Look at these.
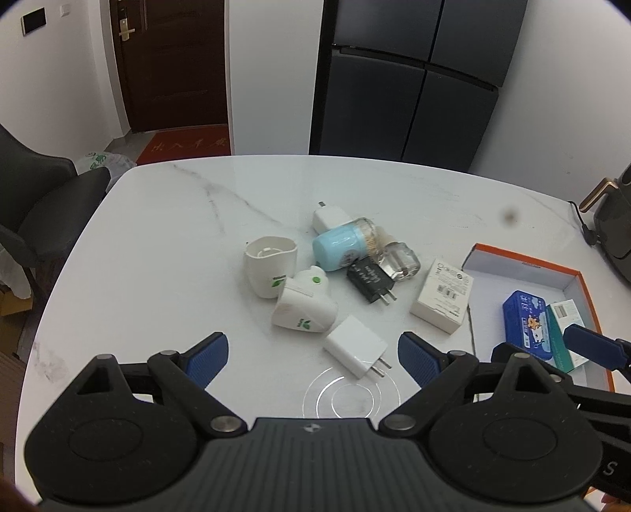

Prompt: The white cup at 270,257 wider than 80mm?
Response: No.

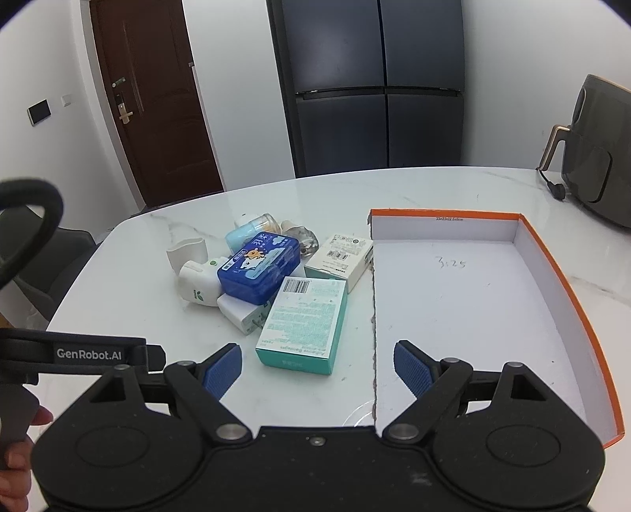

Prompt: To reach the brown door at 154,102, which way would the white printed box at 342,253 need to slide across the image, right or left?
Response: Left.

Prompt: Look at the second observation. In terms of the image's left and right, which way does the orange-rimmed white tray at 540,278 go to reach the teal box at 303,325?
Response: Left.

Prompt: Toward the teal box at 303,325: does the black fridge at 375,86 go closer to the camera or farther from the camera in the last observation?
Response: Closer.

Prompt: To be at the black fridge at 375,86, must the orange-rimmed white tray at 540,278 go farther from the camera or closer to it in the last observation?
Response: Farther.

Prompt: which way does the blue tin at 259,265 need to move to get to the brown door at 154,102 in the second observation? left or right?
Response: Left.

